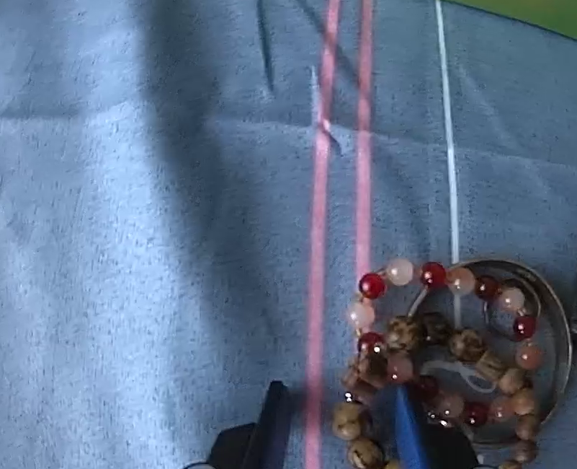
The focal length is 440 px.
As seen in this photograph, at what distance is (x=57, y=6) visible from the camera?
0.583ft

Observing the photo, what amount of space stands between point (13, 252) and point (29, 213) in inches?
0.62

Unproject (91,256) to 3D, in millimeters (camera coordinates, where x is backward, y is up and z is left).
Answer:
(-140, -6, 67)

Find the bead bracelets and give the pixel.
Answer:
(440,357)

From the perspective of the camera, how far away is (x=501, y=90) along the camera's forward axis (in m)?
0.157

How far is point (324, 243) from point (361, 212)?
0.052ft

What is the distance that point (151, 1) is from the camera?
17.1 centimetres

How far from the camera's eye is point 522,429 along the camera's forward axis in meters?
0.115

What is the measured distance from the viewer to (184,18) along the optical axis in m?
0.168

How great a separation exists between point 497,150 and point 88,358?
160mm

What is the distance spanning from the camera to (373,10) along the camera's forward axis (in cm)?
16.9

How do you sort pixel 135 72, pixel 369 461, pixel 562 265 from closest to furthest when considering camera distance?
pixel 369 461
pixel 562 265
pixel 135 72

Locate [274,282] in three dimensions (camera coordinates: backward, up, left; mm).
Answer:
(-135, -15, 4)

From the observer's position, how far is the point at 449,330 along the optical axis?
127mm

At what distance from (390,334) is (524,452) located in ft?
0.199

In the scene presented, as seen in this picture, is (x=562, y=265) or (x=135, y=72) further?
(x=135, y=72)

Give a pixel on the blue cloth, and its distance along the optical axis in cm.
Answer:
(50, 221), 14.5 cm

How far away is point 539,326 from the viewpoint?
0.129 meters

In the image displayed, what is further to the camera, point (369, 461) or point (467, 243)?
point (467, 243)
